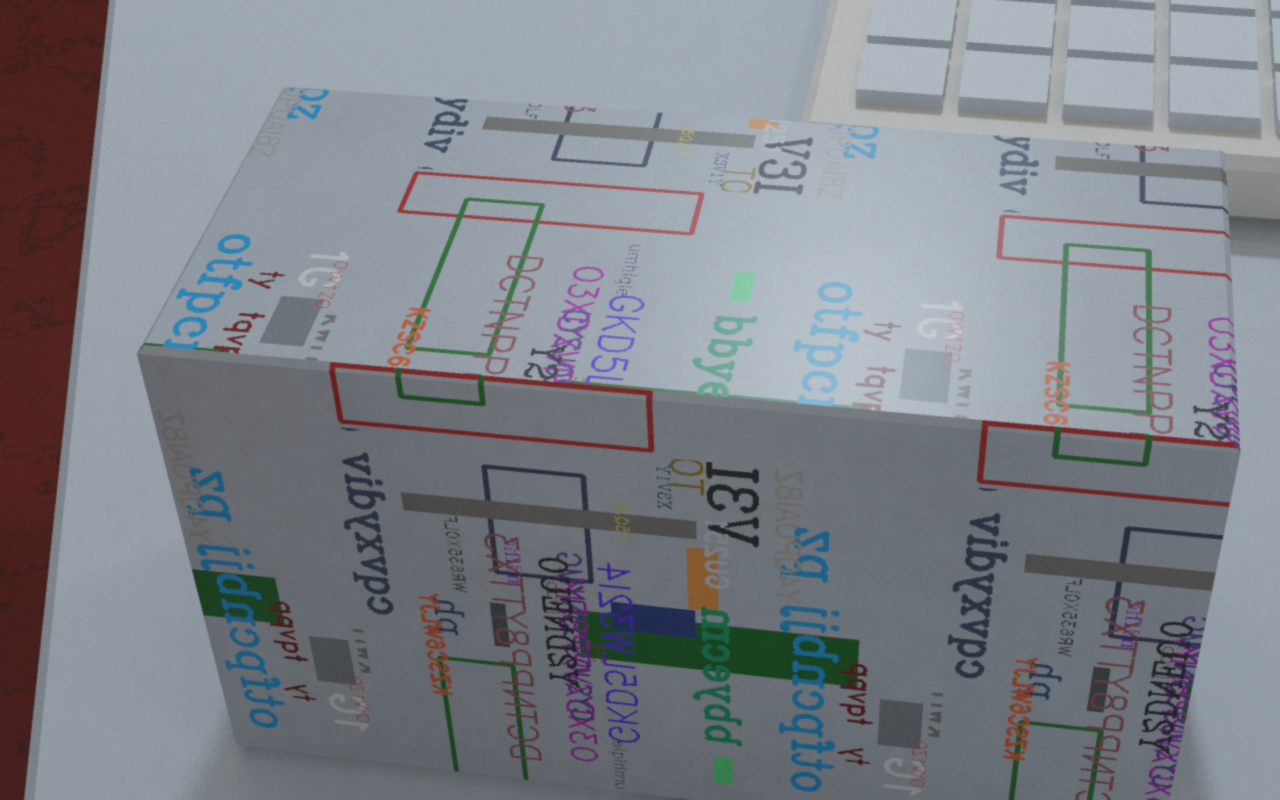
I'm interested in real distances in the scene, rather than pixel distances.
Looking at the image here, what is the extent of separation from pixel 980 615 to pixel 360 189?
0.096 m

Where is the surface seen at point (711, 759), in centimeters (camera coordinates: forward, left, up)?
(28.3, -1.0, -4.8)

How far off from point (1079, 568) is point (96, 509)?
0.545 feet

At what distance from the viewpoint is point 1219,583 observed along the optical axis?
0.317 meters

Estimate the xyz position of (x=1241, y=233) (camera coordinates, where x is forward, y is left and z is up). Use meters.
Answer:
(0.382, -0.109, 0.030)

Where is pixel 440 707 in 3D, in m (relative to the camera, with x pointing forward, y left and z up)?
(0.286, 0.027, -0.042)

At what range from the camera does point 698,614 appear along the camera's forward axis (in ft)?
0.867

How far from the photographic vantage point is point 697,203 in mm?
269

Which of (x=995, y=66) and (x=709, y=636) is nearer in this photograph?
(x=709, y=636)

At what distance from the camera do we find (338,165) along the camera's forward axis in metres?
0.278

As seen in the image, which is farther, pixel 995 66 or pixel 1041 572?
pixel 995 66

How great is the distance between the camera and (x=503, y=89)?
1.400 ft

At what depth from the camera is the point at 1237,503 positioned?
0.330 meters

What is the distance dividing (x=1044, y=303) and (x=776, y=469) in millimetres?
38

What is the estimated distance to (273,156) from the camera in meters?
0.280

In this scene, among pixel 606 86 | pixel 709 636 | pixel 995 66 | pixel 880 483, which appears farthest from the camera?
pixel 606 86

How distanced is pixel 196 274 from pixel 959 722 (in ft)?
0.366

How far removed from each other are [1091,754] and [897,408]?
0.061 metres

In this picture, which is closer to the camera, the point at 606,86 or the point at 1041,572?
the point at 1041,572

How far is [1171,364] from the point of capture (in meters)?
0.242

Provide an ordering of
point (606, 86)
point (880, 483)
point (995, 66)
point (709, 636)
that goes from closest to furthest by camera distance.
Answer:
1. point (880, 483)
2. point (709, 636)
3. point (995, 66)
4. point (606, 86)

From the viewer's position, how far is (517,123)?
0.932 ft
